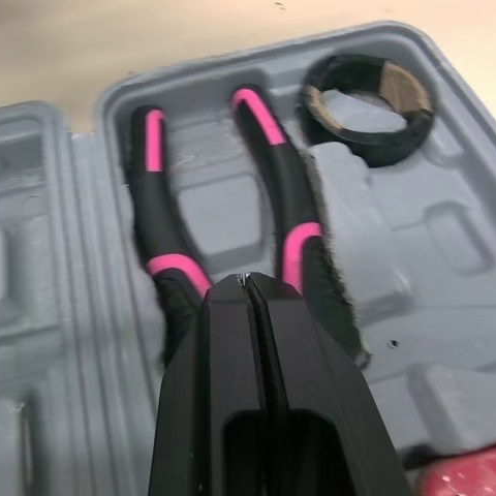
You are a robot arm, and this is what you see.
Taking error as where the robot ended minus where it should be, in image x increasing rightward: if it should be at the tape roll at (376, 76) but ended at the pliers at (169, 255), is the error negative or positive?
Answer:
Negative
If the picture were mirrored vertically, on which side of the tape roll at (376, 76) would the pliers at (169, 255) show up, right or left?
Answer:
Left
